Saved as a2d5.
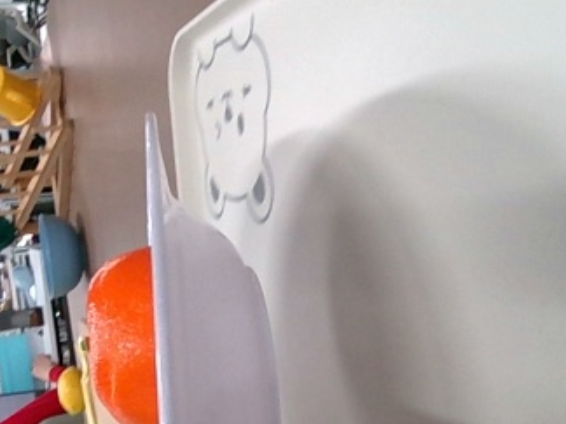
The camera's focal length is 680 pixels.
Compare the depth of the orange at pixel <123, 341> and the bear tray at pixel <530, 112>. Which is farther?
The orange

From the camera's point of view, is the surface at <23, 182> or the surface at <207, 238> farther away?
The surface at <23, 182>

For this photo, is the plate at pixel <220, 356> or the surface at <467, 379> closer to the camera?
The plate at pixel <220, 356>

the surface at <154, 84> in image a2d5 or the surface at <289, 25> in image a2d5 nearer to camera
The surface at <289, 25> in image a2d5

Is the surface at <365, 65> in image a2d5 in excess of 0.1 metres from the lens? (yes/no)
Yes

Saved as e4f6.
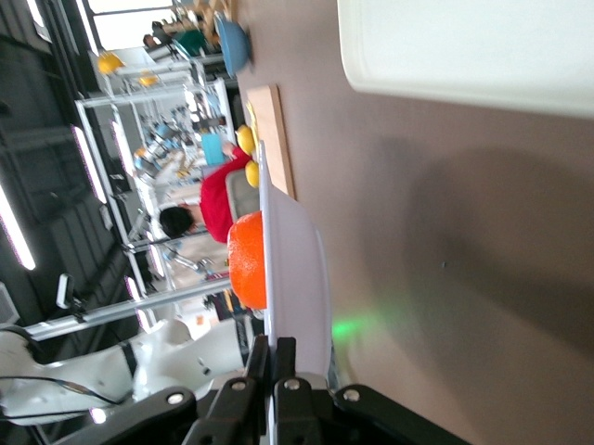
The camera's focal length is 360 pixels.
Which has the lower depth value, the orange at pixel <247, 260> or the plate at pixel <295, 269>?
The plate

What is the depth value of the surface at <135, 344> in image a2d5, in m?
Roughly 0.216 metres

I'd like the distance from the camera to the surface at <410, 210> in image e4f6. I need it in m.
Roughly 0.312 metres

